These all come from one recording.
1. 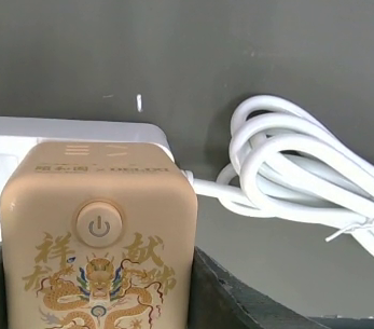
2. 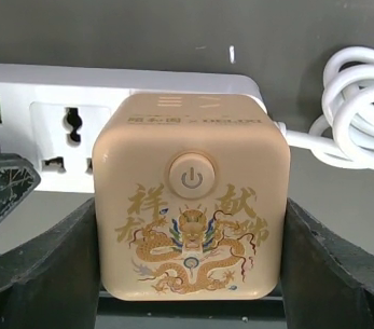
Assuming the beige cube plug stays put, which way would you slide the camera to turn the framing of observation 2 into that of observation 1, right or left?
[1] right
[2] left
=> 1
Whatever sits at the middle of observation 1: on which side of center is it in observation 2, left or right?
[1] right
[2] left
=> 1
